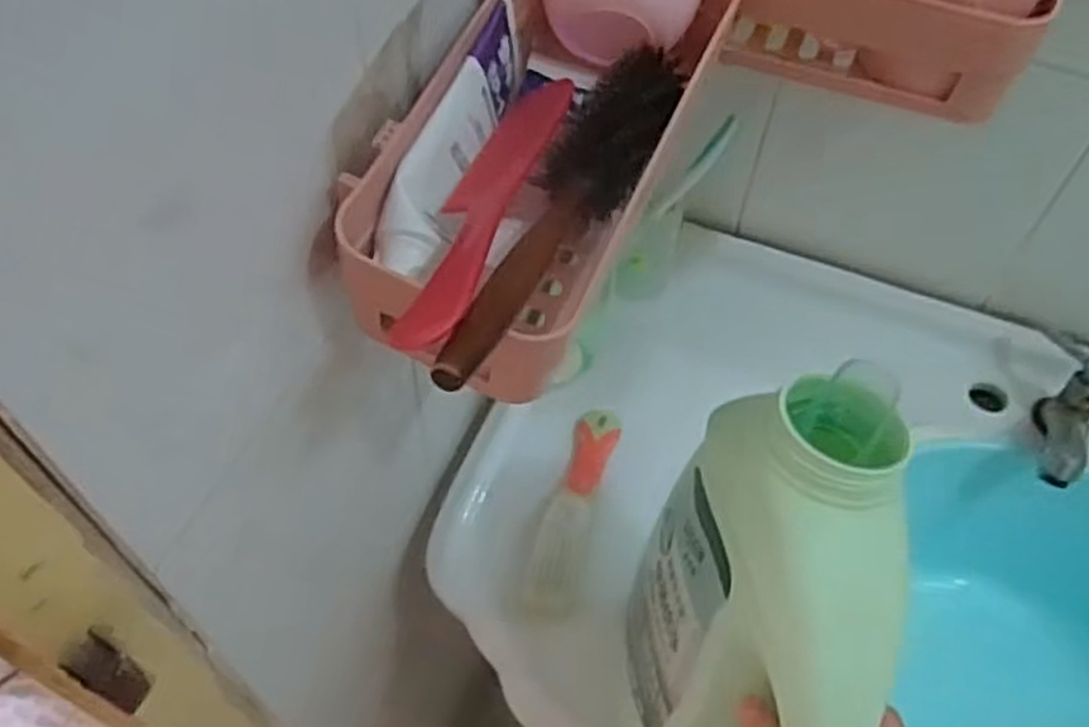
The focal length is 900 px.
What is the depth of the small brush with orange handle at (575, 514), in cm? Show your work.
Opposite edges: (596, 410), (540, 619)
Real size ≈ 15.3 cm
Size in pixels = √((596 - 540)² + (619 - 410)²) = 216 px
Distance from the camera = focal length × real size / size in pixels = 900 × 15.3 / 216 = 63.8 cm
